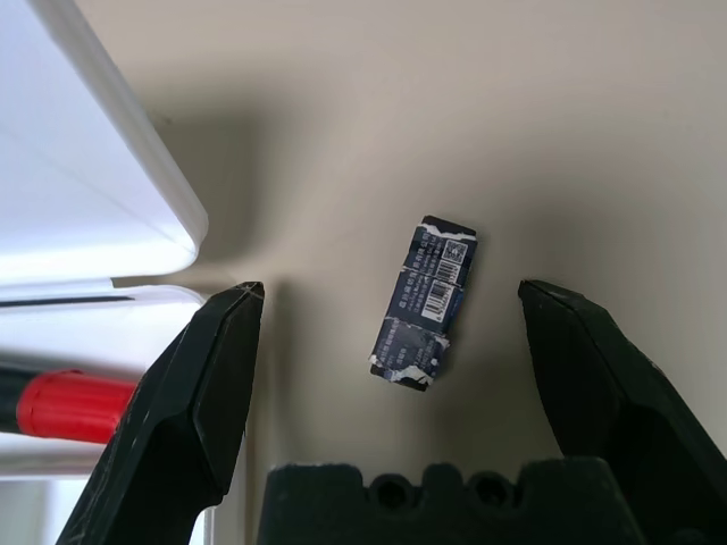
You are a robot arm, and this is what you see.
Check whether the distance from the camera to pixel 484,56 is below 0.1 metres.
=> no
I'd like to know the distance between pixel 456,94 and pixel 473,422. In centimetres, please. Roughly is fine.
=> 10 centimetres
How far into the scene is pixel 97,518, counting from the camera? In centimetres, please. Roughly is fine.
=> 6 centimetres
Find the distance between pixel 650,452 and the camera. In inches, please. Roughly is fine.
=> 3 inches
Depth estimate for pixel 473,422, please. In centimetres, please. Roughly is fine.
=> 12 centimetres
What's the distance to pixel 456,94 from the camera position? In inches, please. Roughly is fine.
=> 5 inches
